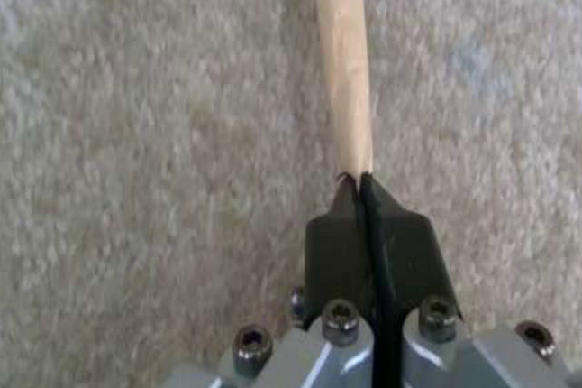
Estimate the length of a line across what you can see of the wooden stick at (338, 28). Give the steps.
Real span ~ 1.7 cm
Opposite edges: (319, 30), (366, 26)
Apparent span = sqrt((366 - 319)**2 + (30 - 26)**2) = 47 px
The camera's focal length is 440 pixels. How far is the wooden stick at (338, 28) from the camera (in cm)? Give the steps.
Depth = focal length * real span / apparent span = 440 * 1.7 / 47 = 15.9 cm
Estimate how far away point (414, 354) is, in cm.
8.9
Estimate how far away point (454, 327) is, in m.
0.09
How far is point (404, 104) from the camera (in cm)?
17.4
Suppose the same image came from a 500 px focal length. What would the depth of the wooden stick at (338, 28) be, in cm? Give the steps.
Depth = focal length * real span / apparent span = 500 * 1.7 / 47 = 18.1 cm
